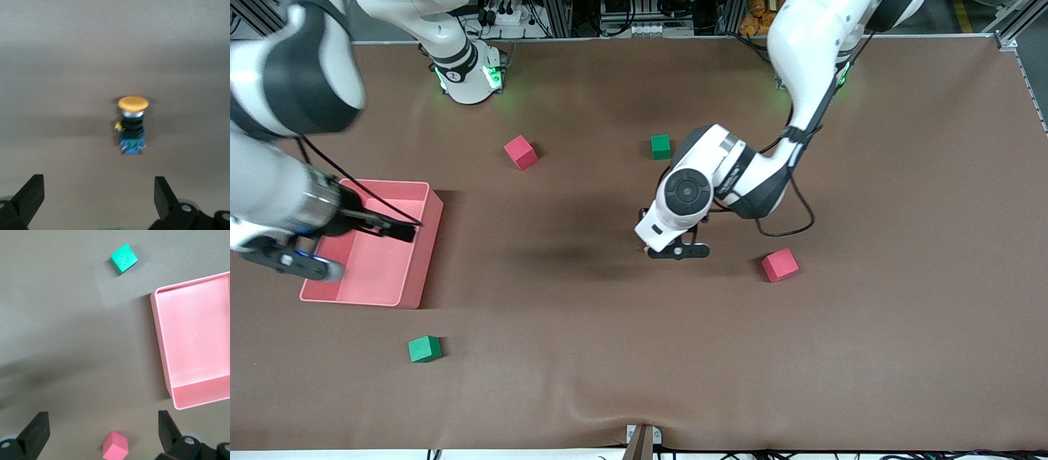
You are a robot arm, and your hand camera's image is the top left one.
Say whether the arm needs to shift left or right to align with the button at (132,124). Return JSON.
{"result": "right"}

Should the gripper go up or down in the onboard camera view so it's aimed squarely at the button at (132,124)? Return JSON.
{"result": "up"}

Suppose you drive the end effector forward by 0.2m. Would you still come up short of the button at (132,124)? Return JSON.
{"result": false}

